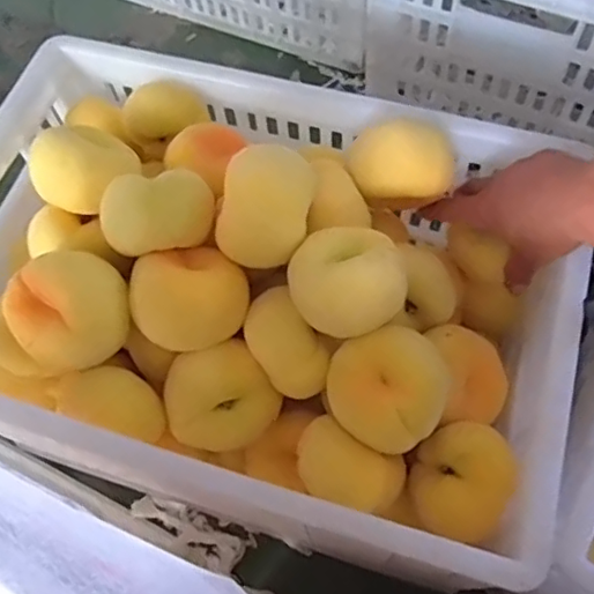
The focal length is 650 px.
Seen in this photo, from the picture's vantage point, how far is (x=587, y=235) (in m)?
0.387

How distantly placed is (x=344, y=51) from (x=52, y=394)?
1.918 ft

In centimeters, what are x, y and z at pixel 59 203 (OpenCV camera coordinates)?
(-17.5, -6.9, 47.9)

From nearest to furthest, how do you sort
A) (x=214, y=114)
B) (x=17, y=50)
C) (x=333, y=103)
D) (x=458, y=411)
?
(x=458, y=411), (x=333, y=103), (x=214, y=114), (x=17, y=50)

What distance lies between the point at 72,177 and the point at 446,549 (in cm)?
34.8

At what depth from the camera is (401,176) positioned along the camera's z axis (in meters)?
0.469

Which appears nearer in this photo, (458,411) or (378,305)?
(378,305)

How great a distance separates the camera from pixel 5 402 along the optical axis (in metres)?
0.422

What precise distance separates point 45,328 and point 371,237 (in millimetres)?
226

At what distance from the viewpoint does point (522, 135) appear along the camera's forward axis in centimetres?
48.4

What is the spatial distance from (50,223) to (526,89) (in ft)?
1.622

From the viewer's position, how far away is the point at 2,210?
530 millimetres

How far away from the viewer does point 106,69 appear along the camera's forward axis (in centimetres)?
55.6

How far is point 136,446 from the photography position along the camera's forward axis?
0.401m

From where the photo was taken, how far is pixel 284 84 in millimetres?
520

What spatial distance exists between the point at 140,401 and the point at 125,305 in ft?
0.226

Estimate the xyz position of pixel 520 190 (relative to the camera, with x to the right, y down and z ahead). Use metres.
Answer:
(0.154, -0.073, 0.442)

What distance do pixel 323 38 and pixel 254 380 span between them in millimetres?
560

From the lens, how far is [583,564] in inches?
14.21

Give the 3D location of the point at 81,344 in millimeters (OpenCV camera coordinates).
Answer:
(-142, 32, 433)

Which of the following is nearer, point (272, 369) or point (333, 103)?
point (272, 369)

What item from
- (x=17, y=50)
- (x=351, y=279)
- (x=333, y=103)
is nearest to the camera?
(x=351, y=279)

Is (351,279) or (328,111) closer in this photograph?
(351,279)
